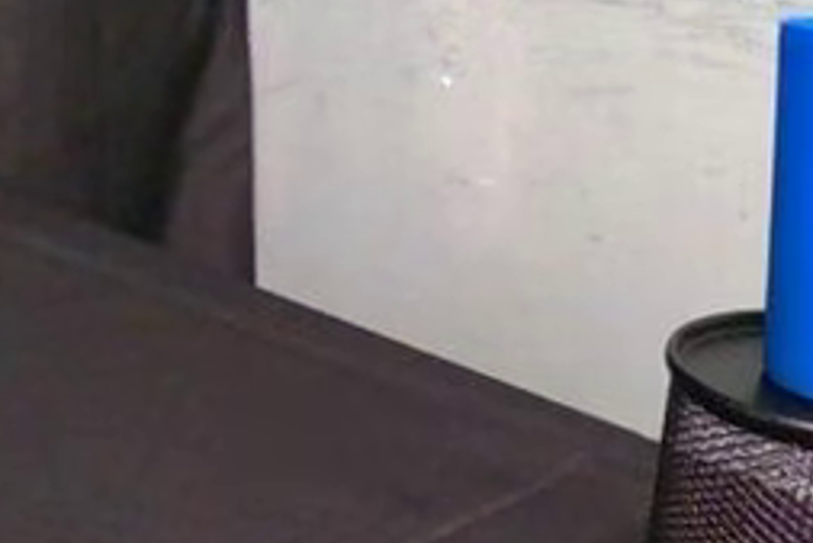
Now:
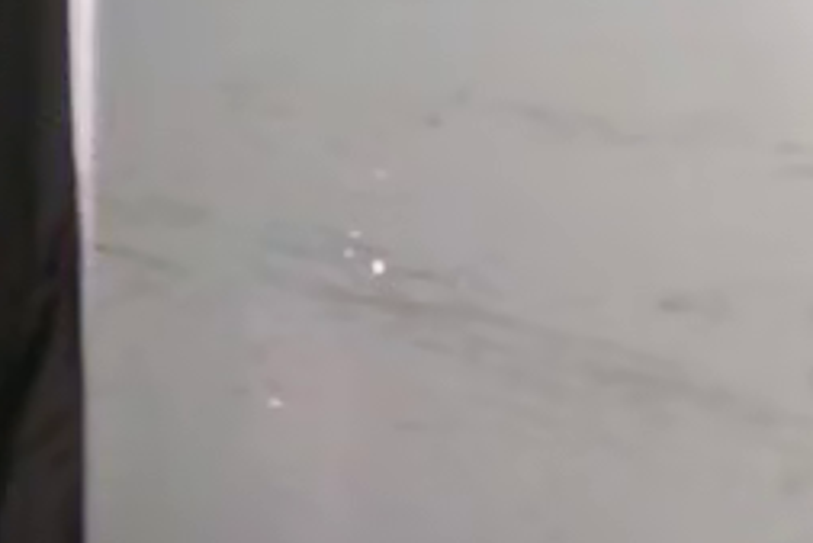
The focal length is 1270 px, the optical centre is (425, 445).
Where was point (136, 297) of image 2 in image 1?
out of view
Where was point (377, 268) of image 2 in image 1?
out of view
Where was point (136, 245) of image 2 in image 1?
out of view
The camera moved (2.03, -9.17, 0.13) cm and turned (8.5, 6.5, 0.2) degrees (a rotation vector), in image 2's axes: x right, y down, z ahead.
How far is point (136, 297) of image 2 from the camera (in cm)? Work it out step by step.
Match in image 1: out of view, so can't triangulate
Depth by eye ≈ 100.6 cm
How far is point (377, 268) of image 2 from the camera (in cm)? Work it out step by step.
Match in image 1: out of view, so can't triangulate
Depth by eye ≈ 84.6 cm
